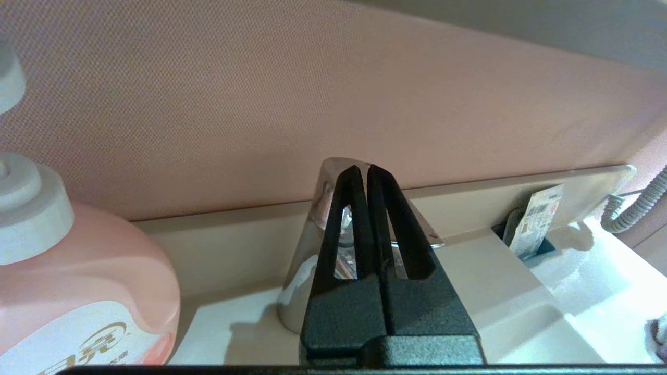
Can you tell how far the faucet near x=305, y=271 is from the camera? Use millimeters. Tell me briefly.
237 mm, roughly.
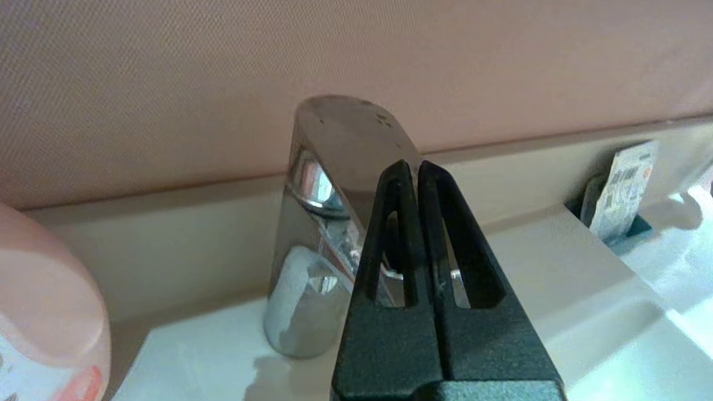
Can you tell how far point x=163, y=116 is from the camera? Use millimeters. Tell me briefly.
196 mm, roughly.
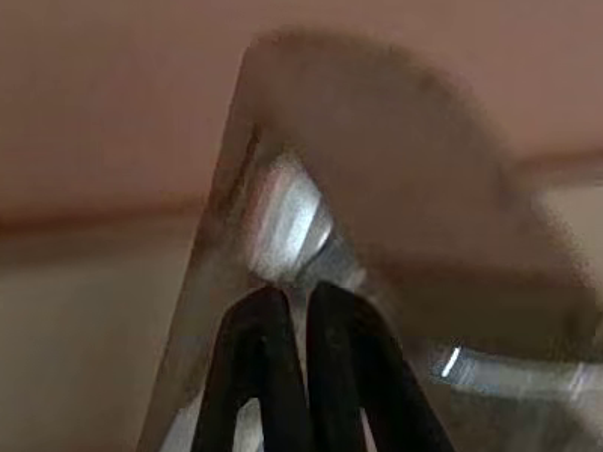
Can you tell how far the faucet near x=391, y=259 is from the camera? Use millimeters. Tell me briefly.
130 mm, roughly.
